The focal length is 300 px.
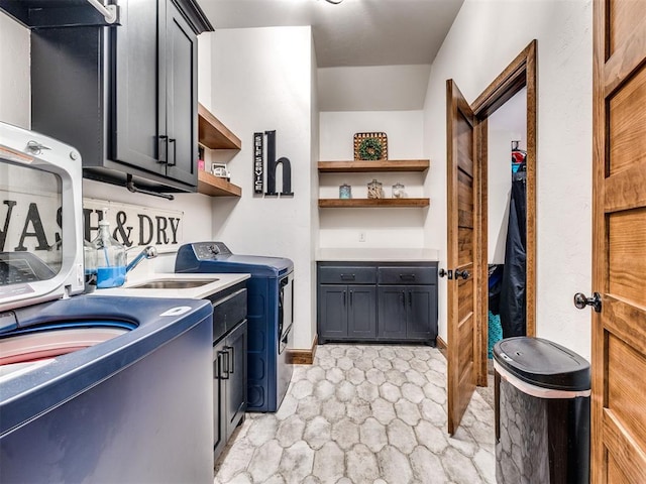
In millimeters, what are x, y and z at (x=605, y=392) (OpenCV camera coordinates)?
(818, 438, 860)

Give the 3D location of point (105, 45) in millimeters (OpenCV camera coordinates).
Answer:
(-805, -727, 1099)

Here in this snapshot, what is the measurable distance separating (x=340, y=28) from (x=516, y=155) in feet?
6.96

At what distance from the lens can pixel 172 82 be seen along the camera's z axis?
59.1 inches

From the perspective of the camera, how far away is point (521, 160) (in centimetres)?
302

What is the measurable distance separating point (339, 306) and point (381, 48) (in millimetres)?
2621

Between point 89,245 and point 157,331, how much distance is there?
940 millimetres

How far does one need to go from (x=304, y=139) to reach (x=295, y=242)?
0.92 m

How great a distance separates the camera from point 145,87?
50.8 inches

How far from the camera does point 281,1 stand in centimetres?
235

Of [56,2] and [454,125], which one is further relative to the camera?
[454,125]

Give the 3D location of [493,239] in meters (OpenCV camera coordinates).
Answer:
(1.66, -0.02, 2.90)

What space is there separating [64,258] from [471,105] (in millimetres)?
2574

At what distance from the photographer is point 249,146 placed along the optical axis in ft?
8.80

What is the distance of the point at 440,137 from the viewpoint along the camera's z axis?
2.92m

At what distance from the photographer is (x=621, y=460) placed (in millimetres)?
776

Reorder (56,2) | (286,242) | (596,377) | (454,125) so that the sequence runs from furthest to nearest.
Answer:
(286,242), (454,125), (56,2), (596,377)

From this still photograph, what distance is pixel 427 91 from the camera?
11.1 feet

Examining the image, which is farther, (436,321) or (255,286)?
(436,321)

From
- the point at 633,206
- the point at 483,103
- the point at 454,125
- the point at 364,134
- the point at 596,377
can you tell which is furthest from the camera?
the point at 364,134

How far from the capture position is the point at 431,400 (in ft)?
6.75

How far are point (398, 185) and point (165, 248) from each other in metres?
2.59

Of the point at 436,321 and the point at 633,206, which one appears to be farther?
the point at 436,321
